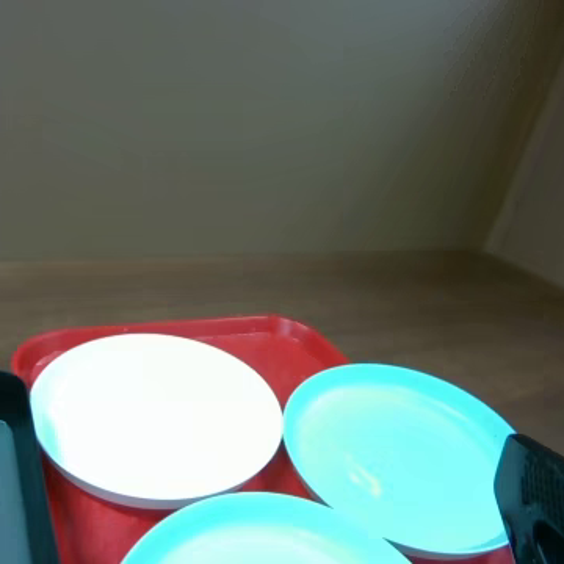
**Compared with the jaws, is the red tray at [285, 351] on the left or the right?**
right

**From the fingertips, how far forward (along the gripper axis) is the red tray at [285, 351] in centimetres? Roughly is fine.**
37

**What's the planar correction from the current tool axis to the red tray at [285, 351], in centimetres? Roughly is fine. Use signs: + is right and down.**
4, 22

